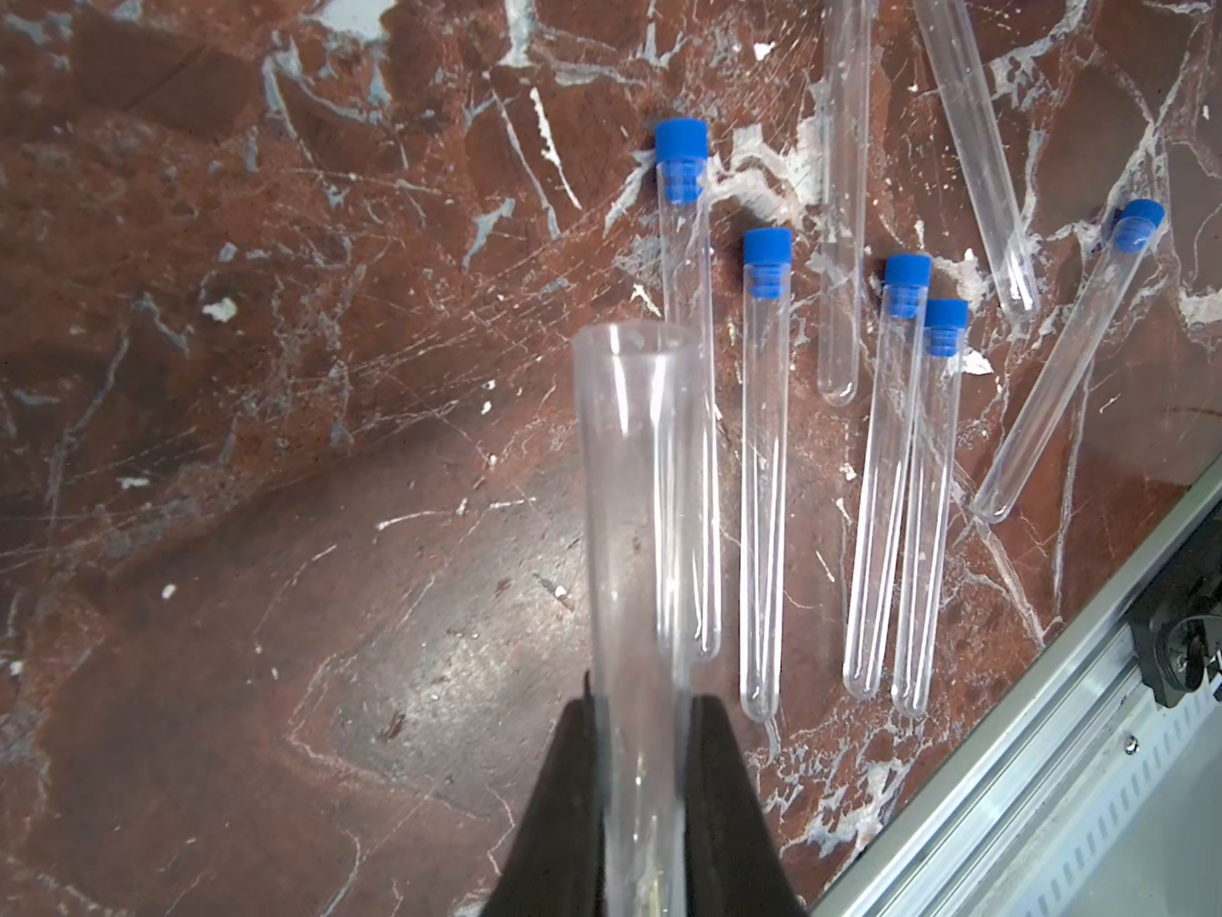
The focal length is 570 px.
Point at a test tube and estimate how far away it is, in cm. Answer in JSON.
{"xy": [1021, 447], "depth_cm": 25.1}
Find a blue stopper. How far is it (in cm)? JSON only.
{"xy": [1140, 217], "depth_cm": 26.1}
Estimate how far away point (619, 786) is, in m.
0.081
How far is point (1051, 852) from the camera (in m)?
0.301
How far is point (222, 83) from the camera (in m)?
0.131
